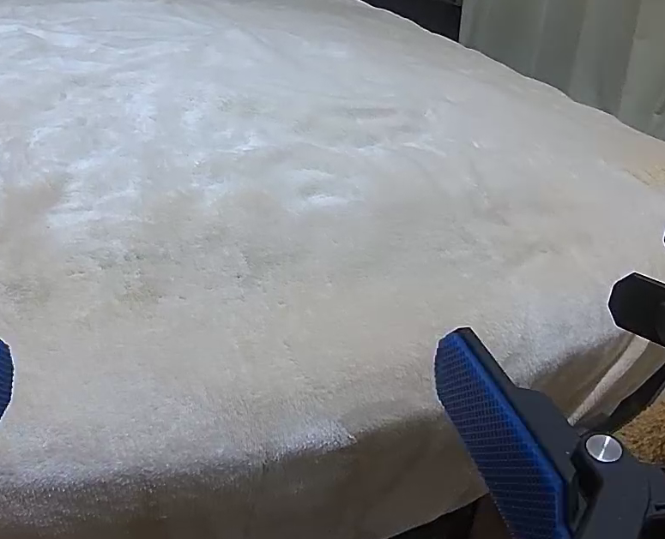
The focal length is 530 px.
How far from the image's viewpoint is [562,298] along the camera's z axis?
15.06 inches

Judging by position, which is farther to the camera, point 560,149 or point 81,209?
point 560,149

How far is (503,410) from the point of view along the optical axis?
8.9 centimetres

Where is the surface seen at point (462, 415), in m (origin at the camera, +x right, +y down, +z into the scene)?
(0.027, 0.030, 0.104)

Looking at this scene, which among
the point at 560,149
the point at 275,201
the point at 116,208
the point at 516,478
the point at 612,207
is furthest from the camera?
the point at 560,149

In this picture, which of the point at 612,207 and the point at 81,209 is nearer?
the point at 81,209

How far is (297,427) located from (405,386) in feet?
0.225

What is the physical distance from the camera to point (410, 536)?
61.7 cm

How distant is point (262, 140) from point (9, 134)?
0.698 ft

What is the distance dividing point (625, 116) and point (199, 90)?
1290mm

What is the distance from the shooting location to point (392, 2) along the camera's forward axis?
2.046 metres

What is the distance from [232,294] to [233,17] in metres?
0.810

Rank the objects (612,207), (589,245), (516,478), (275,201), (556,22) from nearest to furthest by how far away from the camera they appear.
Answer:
(516,478) < (275,201) < (589,245) < (612,207) < (556,22)

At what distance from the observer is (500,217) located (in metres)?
0.431

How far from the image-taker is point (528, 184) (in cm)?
49.1

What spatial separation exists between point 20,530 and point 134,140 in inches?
11.92

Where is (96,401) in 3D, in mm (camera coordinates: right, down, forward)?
(-104, 63, 220)

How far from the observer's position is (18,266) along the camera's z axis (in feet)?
0.807

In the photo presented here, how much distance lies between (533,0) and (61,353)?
206.7 cm

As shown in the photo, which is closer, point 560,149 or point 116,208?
point 116,208

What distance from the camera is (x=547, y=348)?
0.353m

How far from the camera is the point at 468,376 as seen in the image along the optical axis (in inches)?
4.04

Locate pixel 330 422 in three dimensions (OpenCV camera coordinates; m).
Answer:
(0.001, 0.079, 0.265)
